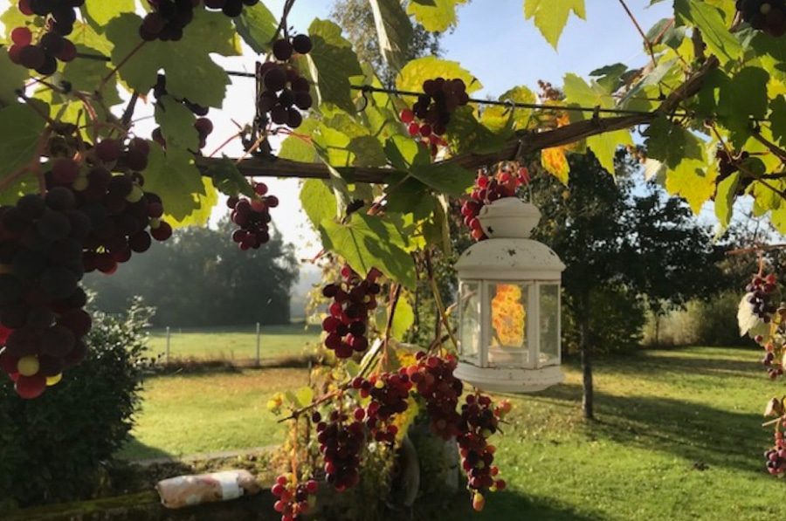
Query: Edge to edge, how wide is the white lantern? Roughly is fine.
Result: approx. 12 cm
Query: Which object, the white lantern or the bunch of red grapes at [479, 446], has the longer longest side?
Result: the white lantern
